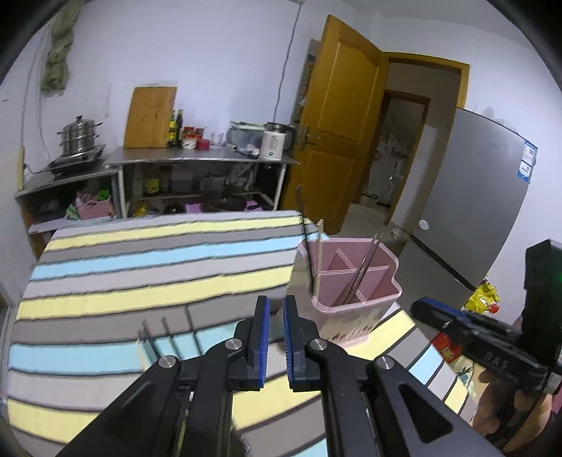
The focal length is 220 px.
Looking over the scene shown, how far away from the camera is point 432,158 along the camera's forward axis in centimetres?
206.8

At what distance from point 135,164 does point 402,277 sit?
1.774 meters

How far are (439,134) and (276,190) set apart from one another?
2313 mm

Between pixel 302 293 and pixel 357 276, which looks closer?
pixel 302 293

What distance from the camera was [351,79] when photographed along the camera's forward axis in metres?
1.244

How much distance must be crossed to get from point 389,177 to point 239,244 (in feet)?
13.167

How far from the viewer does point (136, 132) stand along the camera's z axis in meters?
1.058

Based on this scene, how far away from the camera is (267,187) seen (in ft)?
5.323

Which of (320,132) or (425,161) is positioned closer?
(320,132)

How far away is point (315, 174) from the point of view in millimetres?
1636

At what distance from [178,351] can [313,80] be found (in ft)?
5.258

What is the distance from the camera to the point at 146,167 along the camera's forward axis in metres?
1.171

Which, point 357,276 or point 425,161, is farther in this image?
point 425,161

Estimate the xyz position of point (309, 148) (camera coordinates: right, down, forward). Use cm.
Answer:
(23.4, -71.7, 146.2)

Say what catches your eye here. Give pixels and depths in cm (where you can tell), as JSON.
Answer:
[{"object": "grey fridge", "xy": [471, 197]}, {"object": "pink divided utensil holder", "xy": [372, 306], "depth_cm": 24.9}, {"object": "striped tablecloth", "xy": [141, 267], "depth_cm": 34.8}, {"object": "wooden chopstick", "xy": [319, 257]}, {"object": "steel shelf", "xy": [197, 162]}, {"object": "yellow door", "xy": [337, 141], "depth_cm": 155.0}]

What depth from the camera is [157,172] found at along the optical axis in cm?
123.7

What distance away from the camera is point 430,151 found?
207.2cm

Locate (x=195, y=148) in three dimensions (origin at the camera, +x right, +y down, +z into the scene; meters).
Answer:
(-0.560, -0.657, 1.274)
